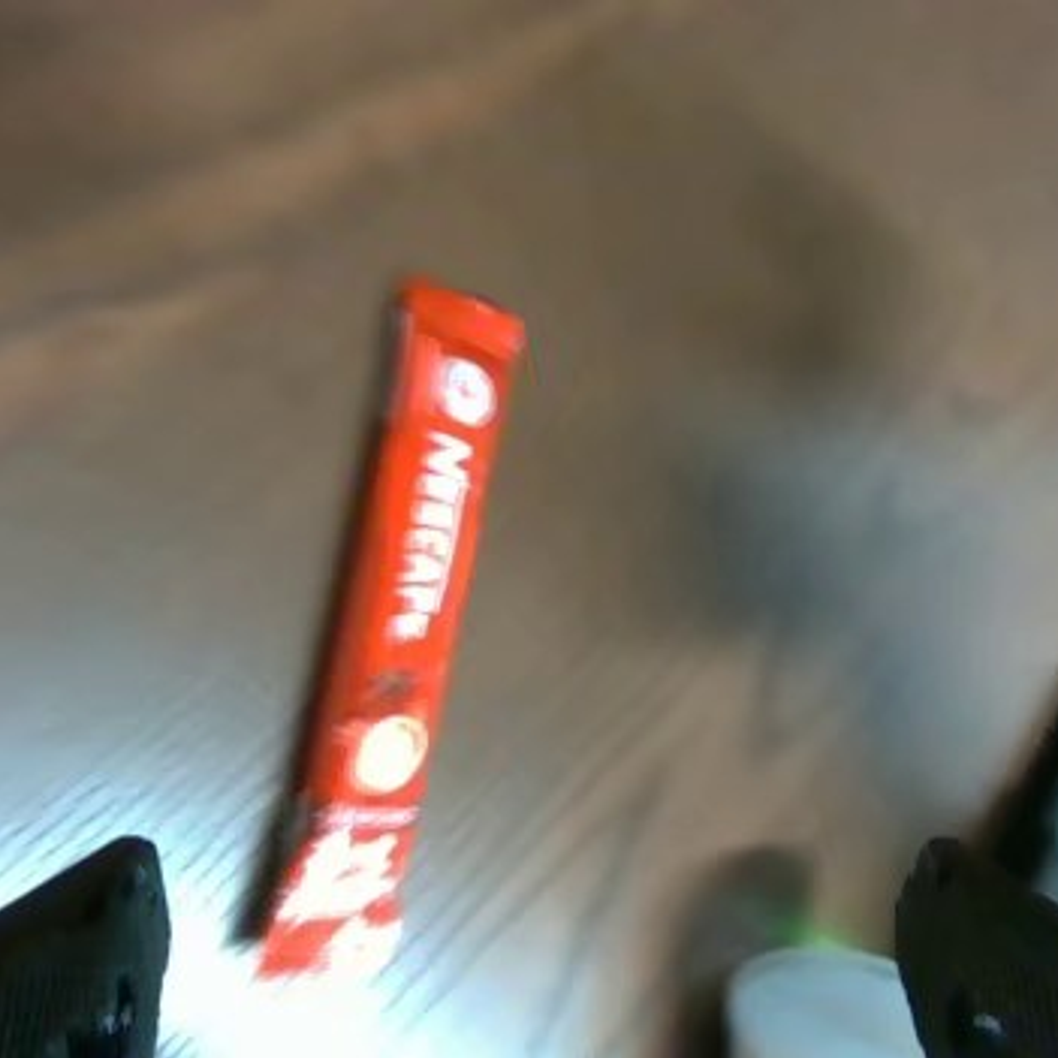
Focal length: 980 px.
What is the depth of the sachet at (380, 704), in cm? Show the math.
True size ~ 16.0 cm
Endpoints: (324, 970), (467, 294)
Size in pixels = sqrt((467 - 324)**2 + (970 - 294)**2) = 691 px
Depth = focal length * true size / size in pixels = 980 * 16.0 / 691 = 22.7 cm
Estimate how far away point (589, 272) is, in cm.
26.3
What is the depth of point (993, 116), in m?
0.400
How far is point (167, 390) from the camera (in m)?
0.193
